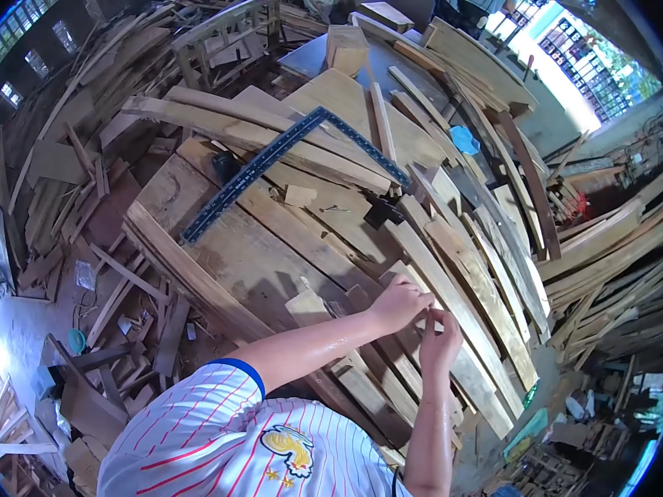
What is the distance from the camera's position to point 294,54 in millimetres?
709

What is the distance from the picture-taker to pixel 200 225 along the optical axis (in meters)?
0.474

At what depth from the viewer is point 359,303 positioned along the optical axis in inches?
19.57

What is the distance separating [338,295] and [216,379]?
0.323 m

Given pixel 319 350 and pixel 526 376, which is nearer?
pixel 319 350

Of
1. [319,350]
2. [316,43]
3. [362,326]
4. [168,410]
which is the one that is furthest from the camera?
[316,43]

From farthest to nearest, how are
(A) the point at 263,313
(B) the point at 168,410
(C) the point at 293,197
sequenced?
(C) the point at 293,197 → (A) the point at 263,313 → (B) the point at 168,410

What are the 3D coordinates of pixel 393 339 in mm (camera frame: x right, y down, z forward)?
(128, 187, 492)

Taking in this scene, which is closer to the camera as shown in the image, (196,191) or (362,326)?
(362,326)

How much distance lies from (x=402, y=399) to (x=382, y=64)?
3.486 feet

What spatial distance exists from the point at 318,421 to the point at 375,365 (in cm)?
20.8

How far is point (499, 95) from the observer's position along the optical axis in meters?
0.779

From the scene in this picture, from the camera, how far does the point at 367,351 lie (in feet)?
1.573

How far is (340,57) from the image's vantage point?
61.6 centimetres

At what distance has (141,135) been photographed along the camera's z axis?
1.235 meters

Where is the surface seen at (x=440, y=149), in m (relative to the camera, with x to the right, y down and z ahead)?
(0.326, -0.294, 0.674)

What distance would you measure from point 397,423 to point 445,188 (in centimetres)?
57.8

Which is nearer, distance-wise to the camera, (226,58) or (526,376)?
(526,376)

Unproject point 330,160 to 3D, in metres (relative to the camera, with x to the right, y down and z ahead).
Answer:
(0.000, -0.196, 0.546)

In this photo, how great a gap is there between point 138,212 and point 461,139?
98.5cm

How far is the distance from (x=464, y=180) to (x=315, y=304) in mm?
632

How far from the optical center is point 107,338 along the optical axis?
1.073 metres

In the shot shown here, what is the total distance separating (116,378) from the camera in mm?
870
